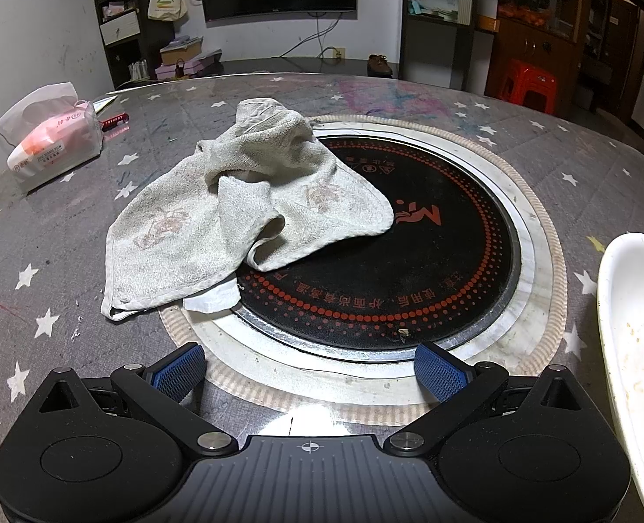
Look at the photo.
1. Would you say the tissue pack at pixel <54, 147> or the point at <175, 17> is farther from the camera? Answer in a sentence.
My answer is the point at <175, 17>.
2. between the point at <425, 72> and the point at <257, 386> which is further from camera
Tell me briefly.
the point at <425, 72>
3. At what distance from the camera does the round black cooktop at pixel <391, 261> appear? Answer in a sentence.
The round black cooktop at pixel <391, 261> sits about 197 millimeters away.
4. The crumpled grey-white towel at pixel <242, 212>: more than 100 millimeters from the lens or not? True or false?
true
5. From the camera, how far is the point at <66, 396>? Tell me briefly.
Maybe 69 millimeters.
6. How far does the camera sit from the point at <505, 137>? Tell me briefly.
Roughly 323 millimeters from the viewpoint.
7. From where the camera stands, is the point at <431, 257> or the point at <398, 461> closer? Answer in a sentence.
The point at <398, 461> is closer to the camera.
